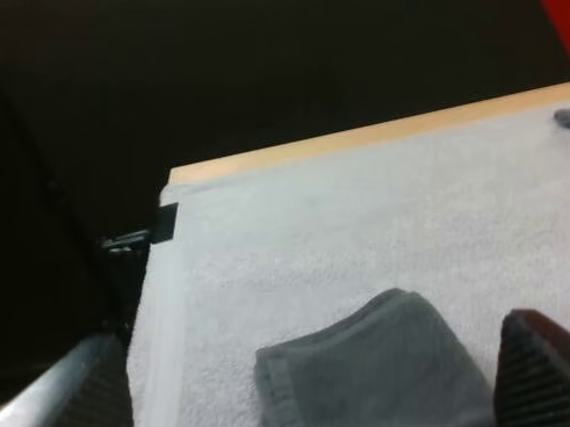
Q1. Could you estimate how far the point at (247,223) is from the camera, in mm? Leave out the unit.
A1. 791

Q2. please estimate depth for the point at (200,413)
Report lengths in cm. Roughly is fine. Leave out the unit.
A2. 58

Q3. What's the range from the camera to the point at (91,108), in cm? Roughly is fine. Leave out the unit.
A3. 125

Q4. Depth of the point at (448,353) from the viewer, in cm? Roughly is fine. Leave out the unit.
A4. 52

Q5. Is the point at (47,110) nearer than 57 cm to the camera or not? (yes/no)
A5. No.

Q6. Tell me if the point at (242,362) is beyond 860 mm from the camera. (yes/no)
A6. No.

